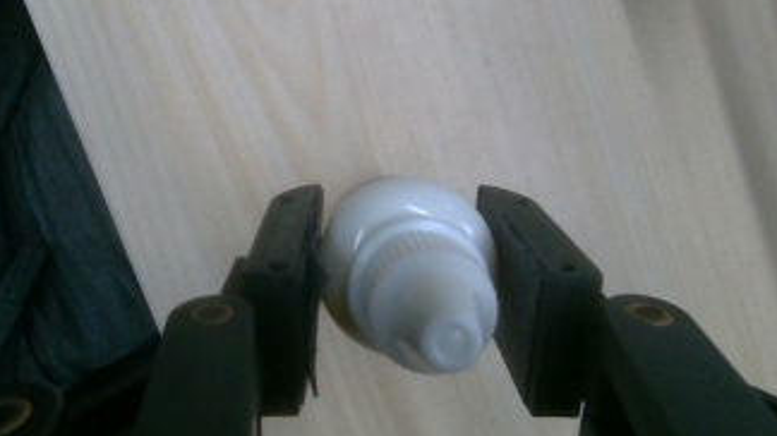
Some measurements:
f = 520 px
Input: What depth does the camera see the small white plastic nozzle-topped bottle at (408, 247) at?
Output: 3.0 in
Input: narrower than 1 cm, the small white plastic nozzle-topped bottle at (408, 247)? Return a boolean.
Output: False
